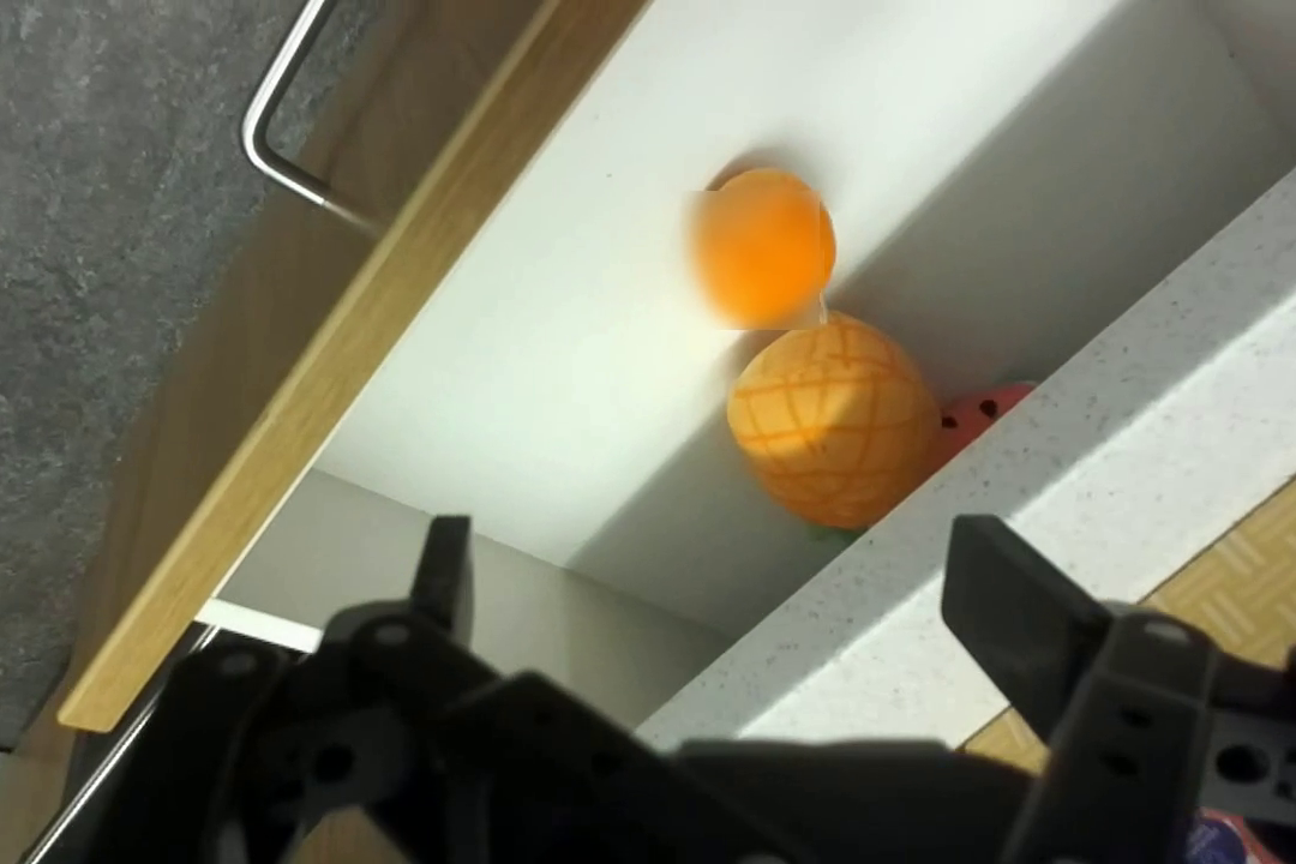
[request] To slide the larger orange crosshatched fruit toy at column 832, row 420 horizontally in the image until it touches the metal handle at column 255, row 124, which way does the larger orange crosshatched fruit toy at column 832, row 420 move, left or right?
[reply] left
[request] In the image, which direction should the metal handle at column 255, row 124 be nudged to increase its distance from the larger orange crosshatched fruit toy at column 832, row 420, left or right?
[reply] left
